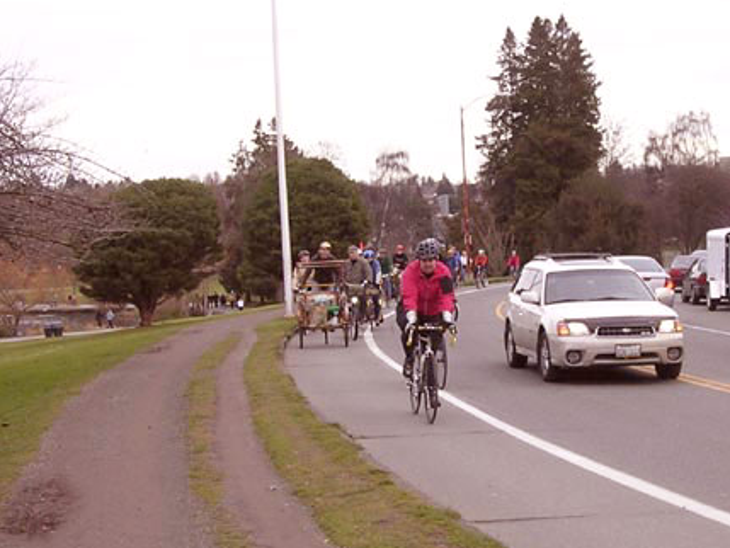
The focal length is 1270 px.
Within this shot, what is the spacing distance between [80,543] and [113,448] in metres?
4.02

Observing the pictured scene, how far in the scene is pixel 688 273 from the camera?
41672mm

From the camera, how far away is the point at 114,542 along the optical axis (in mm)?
8410

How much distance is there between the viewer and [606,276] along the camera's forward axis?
1836cm

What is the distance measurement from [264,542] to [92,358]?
57.8ft

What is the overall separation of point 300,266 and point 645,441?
45.6ft

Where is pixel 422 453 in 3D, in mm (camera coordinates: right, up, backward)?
(535, -1662, -11760)

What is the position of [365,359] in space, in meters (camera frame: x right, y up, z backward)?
(0.01, -1.47, -21.87)

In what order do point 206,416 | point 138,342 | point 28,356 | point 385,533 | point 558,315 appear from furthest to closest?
point 28,356 > point 138,342 > point 558,315 > point 206,416 > point 385,533

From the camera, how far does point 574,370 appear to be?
18.6 meters

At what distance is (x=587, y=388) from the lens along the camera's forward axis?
54.5 feet

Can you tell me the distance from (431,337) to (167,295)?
41.8m

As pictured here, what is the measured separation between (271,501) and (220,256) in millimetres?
46023

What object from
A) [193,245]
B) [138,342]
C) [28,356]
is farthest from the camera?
[193,245]

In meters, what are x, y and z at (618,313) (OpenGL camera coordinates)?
(3.44, -0.54, -17.10)

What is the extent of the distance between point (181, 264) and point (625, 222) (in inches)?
1409

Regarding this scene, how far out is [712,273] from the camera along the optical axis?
36916mm

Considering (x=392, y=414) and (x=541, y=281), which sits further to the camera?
(x=541, y=281)

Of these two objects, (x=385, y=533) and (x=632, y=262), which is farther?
(x=632, y=262)

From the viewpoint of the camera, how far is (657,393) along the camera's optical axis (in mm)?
15746

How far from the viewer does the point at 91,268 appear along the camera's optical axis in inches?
1931

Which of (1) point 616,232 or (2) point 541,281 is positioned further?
(1) point 616,232

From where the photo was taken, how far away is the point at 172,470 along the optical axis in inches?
431
